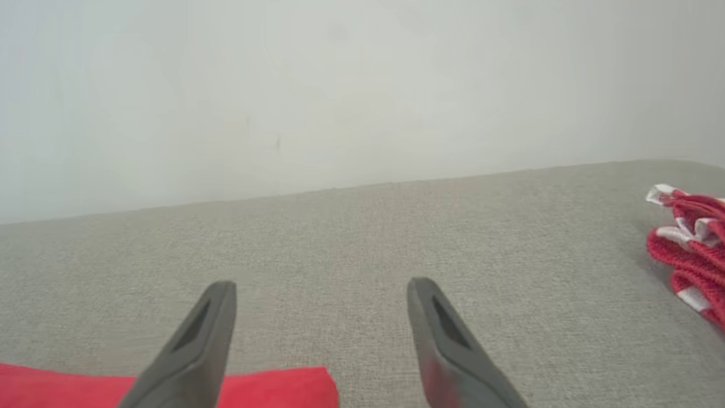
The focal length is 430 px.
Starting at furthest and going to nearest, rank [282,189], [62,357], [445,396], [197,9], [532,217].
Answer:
[282,189] > [197,9] > [532,217] > [62,357] > [445,396]

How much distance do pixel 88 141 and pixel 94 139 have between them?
0.41 inches

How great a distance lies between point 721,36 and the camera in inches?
21.69

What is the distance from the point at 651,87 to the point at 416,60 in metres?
0.295

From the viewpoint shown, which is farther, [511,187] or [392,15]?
[392,15]

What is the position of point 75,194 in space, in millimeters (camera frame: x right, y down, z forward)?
(-433, -17, 632)

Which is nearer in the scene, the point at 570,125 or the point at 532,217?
the point at 532,217

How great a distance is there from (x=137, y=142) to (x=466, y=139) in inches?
17.73

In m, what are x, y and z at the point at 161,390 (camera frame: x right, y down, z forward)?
(-0.035, 0.032, 0.069)

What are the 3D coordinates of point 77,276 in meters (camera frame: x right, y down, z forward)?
(-0.233, 0.057, 0.331)

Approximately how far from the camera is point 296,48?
0.556 m

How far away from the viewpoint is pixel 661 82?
574 mm

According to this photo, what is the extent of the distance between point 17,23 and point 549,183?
0.644 meters

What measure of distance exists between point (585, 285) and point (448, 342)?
0.231 m

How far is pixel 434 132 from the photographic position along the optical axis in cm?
60.0

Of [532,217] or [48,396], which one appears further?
[532,217]

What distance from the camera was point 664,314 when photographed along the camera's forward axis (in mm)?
253

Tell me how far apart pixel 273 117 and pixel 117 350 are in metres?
0.396

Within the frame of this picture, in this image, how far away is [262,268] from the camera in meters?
0.323

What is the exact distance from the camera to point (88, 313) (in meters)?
0.288

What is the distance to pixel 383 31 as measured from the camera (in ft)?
1.805

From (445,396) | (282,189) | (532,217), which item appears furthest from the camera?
(282,189)

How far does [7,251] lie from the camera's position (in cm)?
38.6
